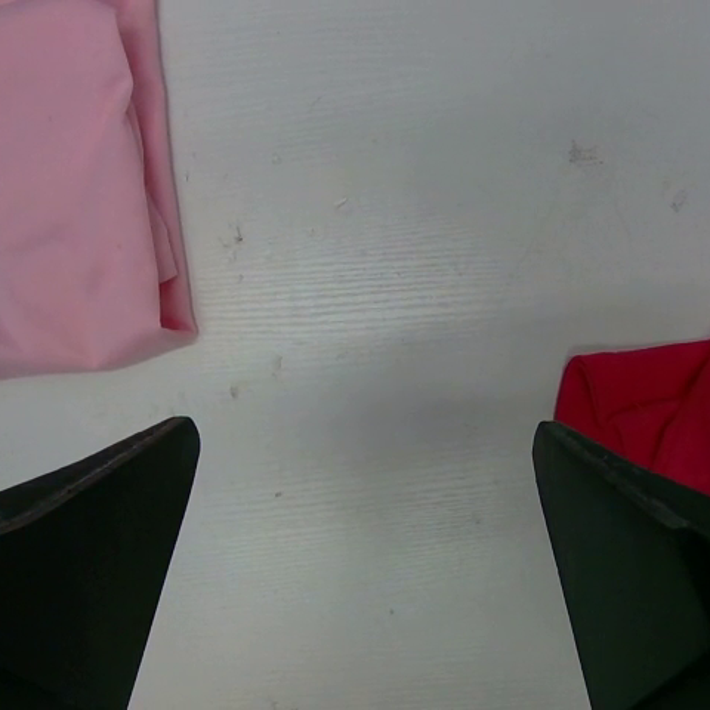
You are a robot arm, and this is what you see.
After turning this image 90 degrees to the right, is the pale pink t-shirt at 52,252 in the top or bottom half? top
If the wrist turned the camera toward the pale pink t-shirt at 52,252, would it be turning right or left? left
